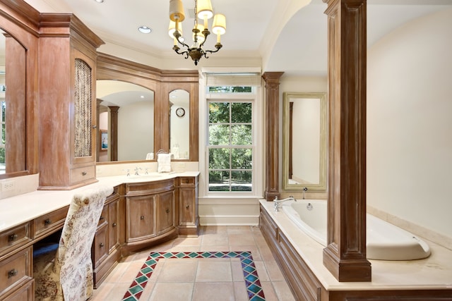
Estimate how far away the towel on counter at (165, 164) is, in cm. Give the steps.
Edges: (164, 153), (164, 172)
Actual size ≈ 30.5 cm
Size in pixels = 172 - 153 = 19 px
Focal length ≈ 220 px
Depth = focal length · actual size / size in pixels = 220 · 30.5 / 19 = 353.2 cm
